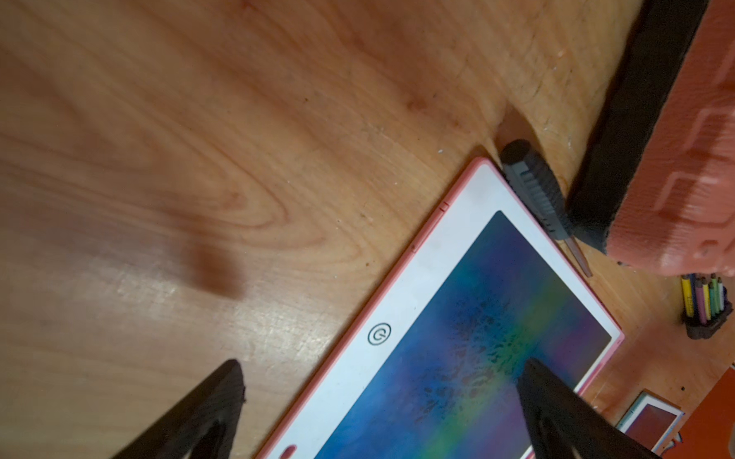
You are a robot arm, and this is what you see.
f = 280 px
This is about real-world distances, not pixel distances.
Question: What's the length of the vector from the spot at <562, 279> to the spot at <299, 152>? Reply in plain English.
Answer: Somewhere around 7.7 inches.

Question: How far back from the lens is the spot at <620, 201>? Reply in plain English.
Answer: Around 5.4 inches.

Question: Looking at this photo, is the spot at <470, 134> farther from the camera than the spot at <587, 360>? Answer yes or no.
Answer: no

Question: Work out how far the spot at <326, 191> is from the camera's viewpoint. Reply in plain English.
Answer: Its depth is about 4.3 inches.

Question: From the spot at <326, 191>, how far is the spot at <470, 134>? Reply in plain English.
Answer: It's about 2.8 inches.

Question: Measure how far the spot at <620, 201> and the spot at <587, 360> are from each other. Reply in plain English.
Answer: I'd say 7.5 inches.

Question: What is the distance between the camera and the spot at <415, 280>? Reply in plain English.
Answer: Depth: 5.5 inches.

